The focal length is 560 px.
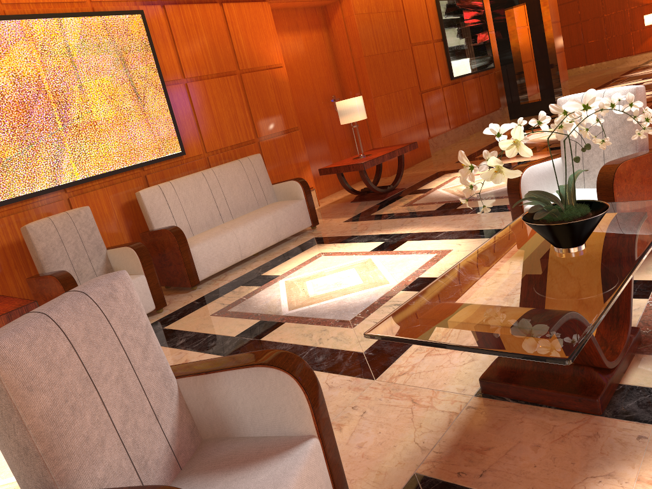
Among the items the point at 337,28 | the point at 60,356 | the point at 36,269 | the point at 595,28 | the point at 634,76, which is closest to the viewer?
the point at 60,356

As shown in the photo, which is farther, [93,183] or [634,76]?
[634,76]

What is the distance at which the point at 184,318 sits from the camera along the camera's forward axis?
429cm

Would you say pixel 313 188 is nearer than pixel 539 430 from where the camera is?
No

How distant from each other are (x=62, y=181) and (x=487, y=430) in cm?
410

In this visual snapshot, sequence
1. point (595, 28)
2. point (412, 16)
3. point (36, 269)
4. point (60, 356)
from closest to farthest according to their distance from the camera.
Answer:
point (60, 356), point (36, 269), point (412, 16), point (595, 28)

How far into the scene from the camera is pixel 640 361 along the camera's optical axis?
2.29 metres

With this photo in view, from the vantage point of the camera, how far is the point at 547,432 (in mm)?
2008

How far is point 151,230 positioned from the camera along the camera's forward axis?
5.07 metres

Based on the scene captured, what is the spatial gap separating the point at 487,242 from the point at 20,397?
6.66 ft

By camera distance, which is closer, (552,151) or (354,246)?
(354,246)

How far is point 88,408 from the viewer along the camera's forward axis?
4.74 feet

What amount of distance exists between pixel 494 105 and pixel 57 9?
9135mm

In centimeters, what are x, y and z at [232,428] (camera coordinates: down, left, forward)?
(66, 30, 180)

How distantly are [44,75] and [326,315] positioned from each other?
3.21 m

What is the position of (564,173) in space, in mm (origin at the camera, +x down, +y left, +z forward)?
(-326, -1607, 3802)

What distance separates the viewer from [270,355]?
1.76 meters

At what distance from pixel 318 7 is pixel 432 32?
106 inches

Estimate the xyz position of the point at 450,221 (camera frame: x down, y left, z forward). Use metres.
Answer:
(-0.01, -1.13, 5.14)

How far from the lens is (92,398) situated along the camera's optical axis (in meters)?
1.46

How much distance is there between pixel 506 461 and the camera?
1914mm

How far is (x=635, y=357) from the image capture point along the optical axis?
2327mm

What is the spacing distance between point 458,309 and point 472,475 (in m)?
0.55
